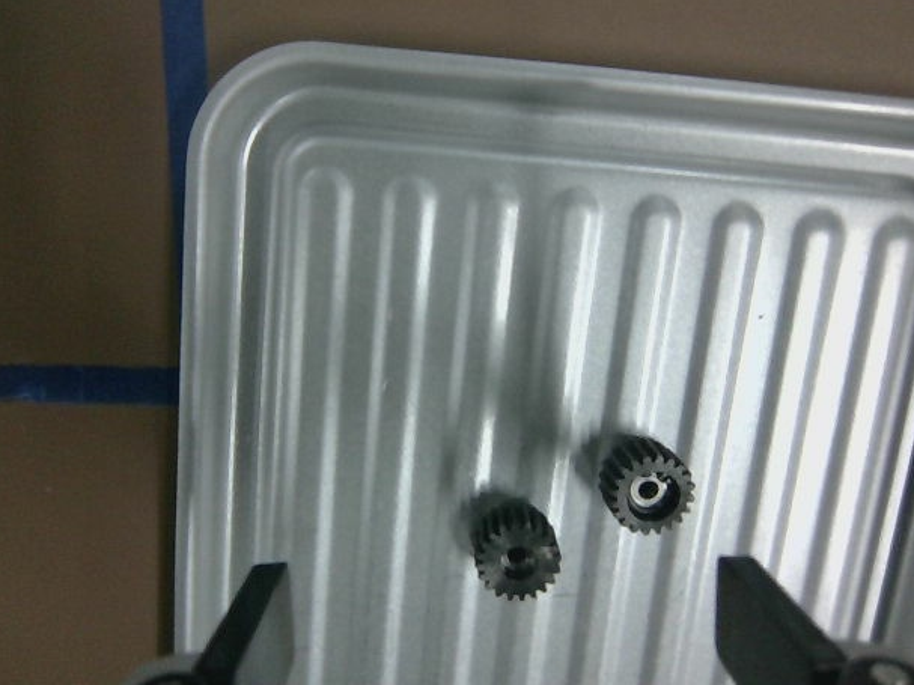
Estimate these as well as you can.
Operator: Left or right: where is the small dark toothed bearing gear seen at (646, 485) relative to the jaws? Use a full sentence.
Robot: The lateral correction needed for the small dark toothed bearing gear seen at (646, 485) is to the right.
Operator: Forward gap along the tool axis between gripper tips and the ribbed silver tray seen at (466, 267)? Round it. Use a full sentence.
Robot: The axial distance from the jaws to the ribbed silver tray is 0.02 m.
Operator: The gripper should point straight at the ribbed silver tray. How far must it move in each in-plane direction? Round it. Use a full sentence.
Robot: The planar move that aligns the end effector with the ribbed silver tray is 0.01 m to the left and 0.07 m up.
